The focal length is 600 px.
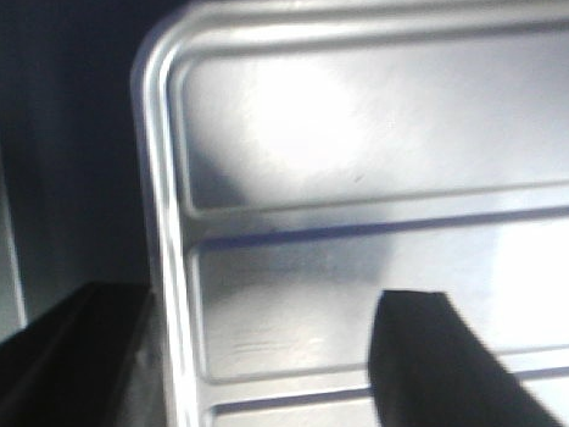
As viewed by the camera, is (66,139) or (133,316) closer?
(133,316)

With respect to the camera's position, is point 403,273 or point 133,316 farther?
point 403,273

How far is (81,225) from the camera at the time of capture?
0.449 ft

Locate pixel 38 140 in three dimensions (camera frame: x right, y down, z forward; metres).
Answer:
(-0.054, -0.016, 0.130)

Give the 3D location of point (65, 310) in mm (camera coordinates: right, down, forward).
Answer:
(-36, 16, 97)

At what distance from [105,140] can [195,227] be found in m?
0.028

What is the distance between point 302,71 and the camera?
0.123 metres

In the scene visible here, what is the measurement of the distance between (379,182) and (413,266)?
0.077 ft

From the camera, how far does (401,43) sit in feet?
0.419

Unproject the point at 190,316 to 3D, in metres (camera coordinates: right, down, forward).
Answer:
(-0.021, 0.023, 0.133)

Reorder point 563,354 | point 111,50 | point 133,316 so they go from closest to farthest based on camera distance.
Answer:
point 133,316
point 111,50
point 563,354

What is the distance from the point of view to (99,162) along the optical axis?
0.133m

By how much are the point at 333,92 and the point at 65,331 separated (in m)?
0.069

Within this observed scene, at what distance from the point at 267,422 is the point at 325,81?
0.084 m

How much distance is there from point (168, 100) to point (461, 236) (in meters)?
0.074

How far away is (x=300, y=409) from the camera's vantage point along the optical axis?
15.1 centimetres

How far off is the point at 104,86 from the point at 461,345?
0.087 meters

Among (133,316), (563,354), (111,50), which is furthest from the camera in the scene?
(563,354)

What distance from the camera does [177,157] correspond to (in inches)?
4.87

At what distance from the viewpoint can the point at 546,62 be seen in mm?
133

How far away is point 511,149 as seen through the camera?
13.8 cm

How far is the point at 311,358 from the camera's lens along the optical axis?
0.471 ft
